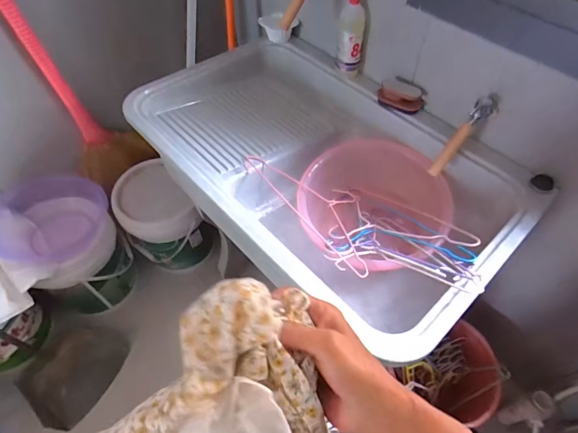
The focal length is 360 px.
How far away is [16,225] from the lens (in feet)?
3.818

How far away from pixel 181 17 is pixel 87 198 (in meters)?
0.644

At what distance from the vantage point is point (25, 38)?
0.980 meters

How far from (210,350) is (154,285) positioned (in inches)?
52.18

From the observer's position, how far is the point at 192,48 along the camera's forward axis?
1.218 meters

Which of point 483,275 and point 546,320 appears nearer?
point 483,275

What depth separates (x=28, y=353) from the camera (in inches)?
48.24

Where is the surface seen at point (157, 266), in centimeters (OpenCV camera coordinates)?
(-50.4, 19.6, 145.9)

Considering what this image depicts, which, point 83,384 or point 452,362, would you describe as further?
point 83,384

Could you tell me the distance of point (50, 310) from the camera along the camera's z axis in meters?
1.332

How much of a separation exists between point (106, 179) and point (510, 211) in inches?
51.16

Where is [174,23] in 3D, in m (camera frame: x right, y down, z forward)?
(-0.355, -0.608, 1.177)

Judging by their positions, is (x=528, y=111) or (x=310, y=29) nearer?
(x=528, y=111)

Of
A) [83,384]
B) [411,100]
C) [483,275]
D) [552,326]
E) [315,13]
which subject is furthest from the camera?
[83,384]

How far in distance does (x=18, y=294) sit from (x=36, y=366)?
1.052 ft

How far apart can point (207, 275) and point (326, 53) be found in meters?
0.942

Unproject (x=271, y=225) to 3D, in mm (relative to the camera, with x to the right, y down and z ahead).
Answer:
(-41, 22, 928)

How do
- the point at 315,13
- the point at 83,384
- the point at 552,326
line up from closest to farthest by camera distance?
the point at 315,13, the point at 552,326, the point at 83,384

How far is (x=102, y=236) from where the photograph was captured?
1231 millimetres

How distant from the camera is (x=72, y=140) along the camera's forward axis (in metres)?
1.182

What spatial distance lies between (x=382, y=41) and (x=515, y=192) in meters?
0.485

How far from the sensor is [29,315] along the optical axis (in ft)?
4.191

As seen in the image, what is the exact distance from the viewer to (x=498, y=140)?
80.8 cm
